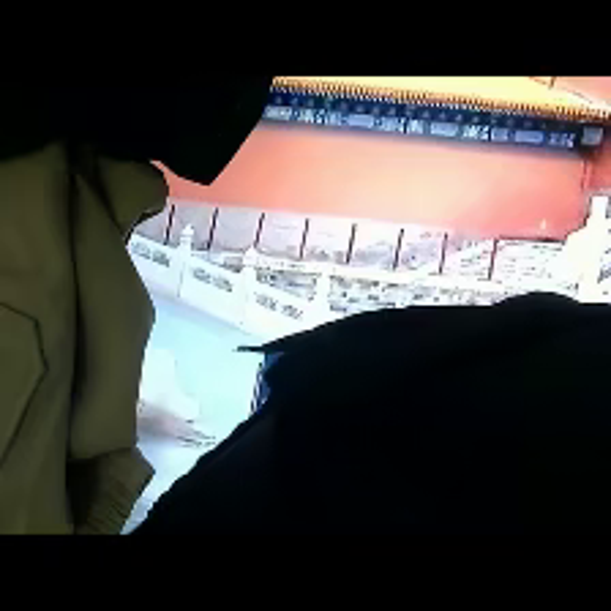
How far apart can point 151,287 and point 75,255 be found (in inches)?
2.04

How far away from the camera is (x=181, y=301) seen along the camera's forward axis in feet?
1.380

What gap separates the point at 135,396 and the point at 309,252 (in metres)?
0.138

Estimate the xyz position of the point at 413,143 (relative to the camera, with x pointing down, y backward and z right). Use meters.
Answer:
(-0.097, -0.367, 0.072)

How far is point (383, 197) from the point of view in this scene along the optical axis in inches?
14.56

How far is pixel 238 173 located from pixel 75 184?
10.3 centimetres

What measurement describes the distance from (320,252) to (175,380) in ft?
0.407

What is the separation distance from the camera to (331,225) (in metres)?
0.381

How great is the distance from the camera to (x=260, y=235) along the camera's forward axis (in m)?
0.401

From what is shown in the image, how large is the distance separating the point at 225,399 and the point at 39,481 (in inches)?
4.67

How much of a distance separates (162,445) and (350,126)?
229mm

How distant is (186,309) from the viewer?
0.418 m

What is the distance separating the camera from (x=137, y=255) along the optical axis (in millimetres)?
432

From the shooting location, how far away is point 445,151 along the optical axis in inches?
14.17

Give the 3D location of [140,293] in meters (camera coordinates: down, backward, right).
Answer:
(-0.015, -0.412, -0.091)

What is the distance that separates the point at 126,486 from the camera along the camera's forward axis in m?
0.413

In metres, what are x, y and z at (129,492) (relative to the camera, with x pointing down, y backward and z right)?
(0.111, -0.413, -0.098)

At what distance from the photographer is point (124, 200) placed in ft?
1.357
